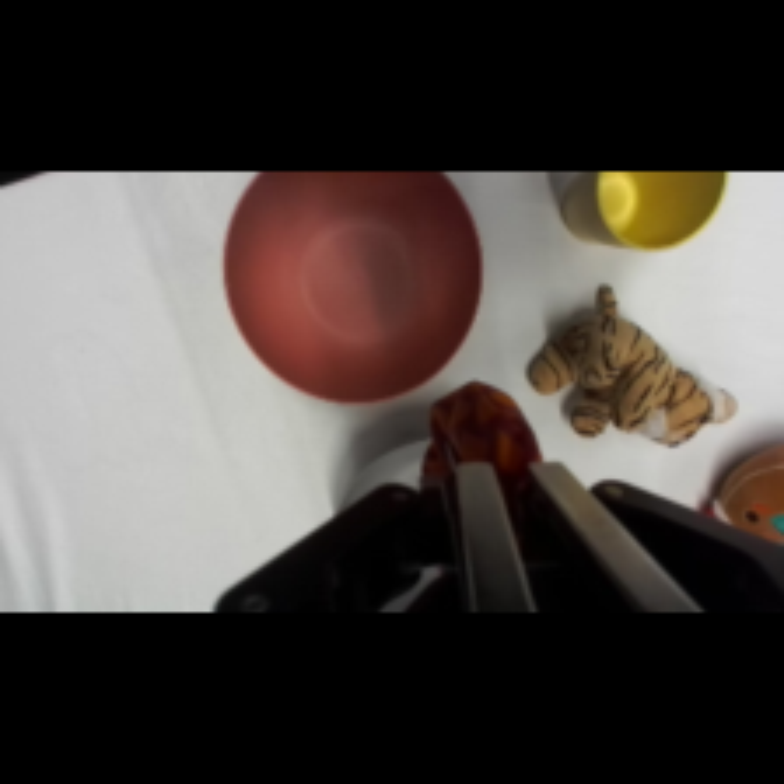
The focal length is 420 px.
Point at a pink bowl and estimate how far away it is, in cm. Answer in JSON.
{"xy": [351, 281], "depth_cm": 34.1}
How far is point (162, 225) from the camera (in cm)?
33.2
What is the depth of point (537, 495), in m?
0.108
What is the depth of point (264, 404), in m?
0.367
